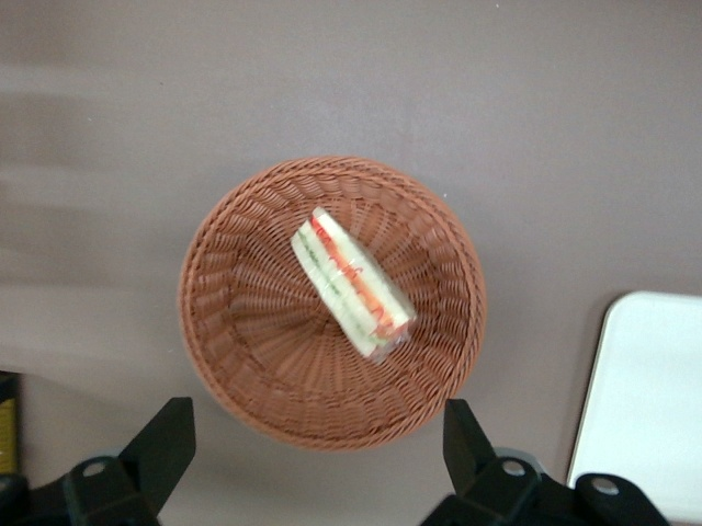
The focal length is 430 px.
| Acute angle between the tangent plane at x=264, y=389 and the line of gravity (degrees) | 40 |
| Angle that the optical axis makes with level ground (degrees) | 79 |
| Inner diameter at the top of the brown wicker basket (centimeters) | 27.4 |
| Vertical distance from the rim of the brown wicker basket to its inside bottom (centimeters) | 4.4 |
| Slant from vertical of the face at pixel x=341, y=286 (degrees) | 47 |
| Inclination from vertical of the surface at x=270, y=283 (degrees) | 83 |
